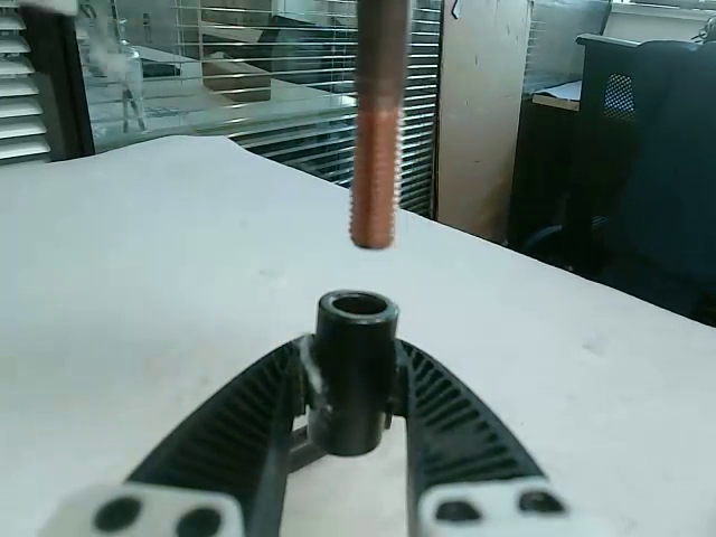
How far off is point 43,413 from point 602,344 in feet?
1.141

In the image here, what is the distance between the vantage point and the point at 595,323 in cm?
38.0

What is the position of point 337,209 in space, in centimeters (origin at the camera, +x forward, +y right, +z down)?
(52.8, -3.2, -6.2)

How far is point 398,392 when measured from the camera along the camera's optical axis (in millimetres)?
124

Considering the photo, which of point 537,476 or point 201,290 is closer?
point 537,476

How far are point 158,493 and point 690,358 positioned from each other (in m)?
0.381

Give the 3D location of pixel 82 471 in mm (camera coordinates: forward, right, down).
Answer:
(232, -131, 93)

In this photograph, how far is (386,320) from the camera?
0.121 metres

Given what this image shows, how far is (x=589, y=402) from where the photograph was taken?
0.307 m

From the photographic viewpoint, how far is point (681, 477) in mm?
265

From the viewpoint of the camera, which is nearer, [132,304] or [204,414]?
[204,414]

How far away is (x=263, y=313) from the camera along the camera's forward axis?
0.351 m

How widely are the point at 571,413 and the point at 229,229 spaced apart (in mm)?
317

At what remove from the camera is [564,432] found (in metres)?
0.284

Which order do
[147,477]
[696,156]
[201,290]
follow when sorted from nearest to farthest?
[147,477] < [201,290] < [696,156]

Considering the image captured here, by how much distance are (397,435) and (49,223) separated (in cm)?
36.1

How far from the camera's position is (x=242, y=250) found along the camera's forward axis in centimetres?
42.8
